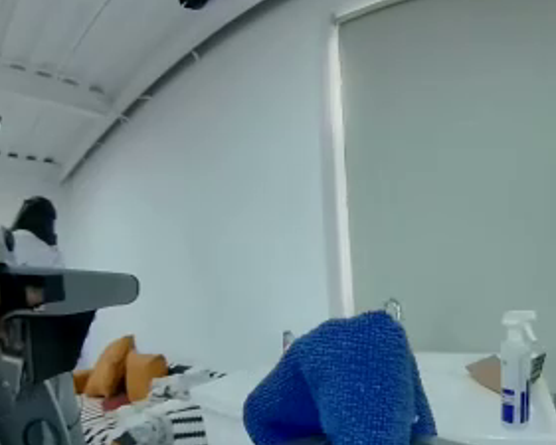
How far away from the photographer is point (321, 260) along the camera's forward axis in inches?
47.50

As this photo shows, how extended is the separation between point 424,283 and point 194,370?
1.308 m

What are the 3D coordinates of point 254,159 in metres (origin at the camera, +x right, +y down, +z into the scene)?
(-0.123, -0.315, 1.556)

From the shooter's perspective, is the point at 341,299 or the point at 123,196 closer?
the point at 341,299

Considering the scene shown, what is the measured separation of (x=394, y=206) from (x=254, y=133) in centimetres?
81.8

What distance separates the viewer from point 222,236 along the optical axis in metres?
1.644

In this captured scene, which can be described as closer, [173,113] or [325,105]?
[325,105]

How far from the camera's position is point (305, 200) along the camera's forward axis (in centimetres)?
130.1

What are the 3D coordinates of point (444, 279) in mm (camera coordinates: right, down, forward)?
(628, 208, 1005)

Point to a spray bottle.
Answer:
(521, 368)

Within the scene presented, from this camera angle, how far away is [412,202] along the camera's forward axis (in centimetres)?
113.7

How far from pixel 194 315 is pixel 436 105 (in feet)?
5.440

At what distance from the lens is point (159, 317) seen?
2.025m

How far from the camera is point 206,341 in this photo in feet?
5.429

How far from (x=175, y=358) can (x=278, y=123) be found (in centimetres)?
155.0

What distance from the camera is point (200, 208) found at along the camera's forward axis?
5.913 ft

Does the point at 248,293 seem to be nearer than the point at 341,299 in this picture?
No

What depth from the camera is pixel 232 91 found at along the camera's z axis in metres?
1.774
